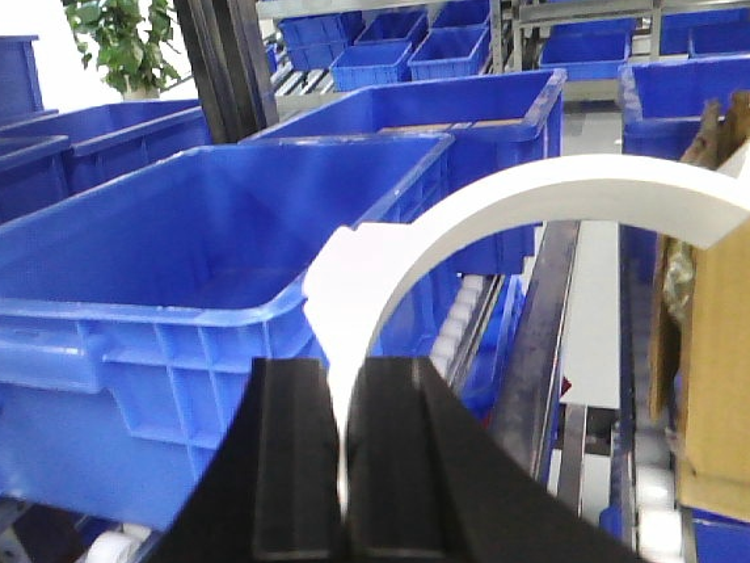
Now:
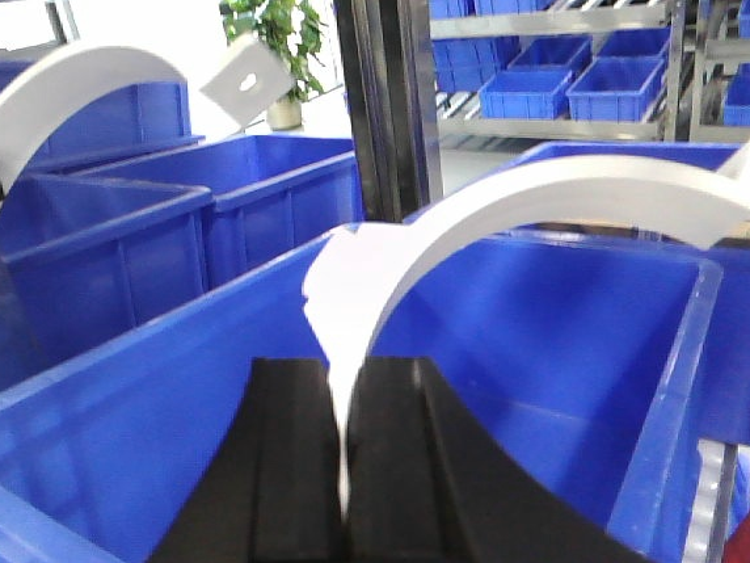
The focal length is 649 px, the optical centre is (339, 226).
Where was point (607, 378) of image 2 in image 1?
hidden
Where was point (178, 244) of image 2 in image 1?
[44, 185]
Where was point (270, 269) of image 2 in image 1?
[126, 179]
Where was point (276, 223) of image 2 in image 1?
[134, 169]
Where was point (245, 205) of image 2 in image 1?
[103, 150]
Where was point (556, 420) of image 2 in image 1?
hidden
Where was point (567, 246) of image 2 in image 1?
[358, 141]
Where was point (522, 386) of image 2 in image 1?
hidden
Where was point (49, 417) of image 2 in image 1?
out of view
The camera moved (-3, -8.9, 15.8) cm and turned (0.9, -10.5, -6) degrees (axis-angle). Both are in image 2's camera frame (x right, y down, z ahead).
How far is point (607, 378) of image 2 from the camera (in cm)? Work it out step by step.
In image 1: hidden, so can't triangulate
Estimated depth: about 54.4 cm
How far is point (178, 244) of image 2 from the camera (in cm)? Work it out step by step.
In image 1: (44, 185)
Lens distortion: small
Corrected for the turn = (44, 185) rotated by (-0.9, 10.5, 6) degrees = (183, 175)
Disparity in y = 175 - 244 = -69 px
Pixels from centre = 175 - 226 = -51 px
Depth = (focal length * move down - pixels from centre * move ahead) / disparity = (649 * (-8.9) - (-51) * 15.8) / (-69) = (-5776.1 - (-805.8)) / (-69) = -4970.3 / (-69) = 72.0 cm
